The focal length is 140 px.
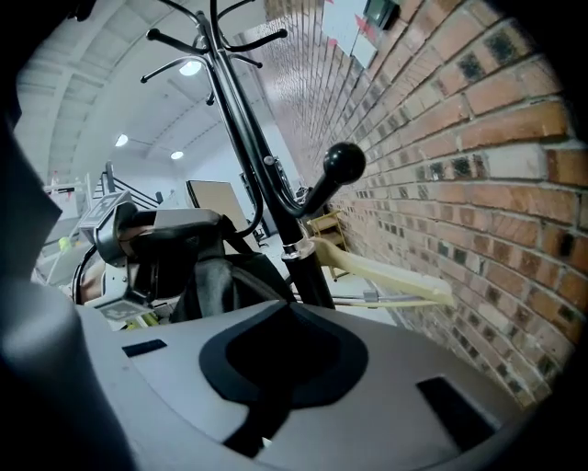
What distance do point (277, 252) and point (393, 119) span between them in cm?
325.3

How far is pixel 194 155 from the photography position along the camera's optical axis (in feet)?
14.59

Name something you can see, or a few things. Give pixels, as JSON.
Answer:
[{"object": "brick wall", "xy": [478, 184]}]

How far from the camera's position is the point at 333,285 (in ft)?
4.69

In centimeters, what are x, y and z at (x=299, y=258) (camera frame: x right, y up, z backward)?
(0.8, -3.2, -17.7)

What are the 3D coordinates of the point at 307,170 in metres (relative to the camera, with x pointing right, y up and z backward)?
(0.239, 1.144, -2.364)

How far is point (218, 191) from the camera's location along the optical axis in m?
1.71

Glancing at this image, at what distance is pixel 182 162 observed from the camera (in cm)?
443.1

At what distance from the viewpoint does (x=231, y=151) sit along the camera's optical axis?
4663mm

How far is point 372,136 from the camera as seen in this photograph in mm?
423

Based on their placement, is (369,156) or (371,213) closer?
(369,156)

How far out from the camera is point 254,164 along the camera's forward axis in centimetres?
15.4

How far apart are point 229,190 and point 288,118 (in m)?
1.47

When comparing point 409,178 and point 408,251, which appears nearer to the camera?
point 409,178

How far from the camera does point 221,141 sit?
14.732ft

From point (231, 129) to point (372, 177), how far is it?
0.62m

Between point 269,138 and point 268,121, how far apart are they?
0.69m
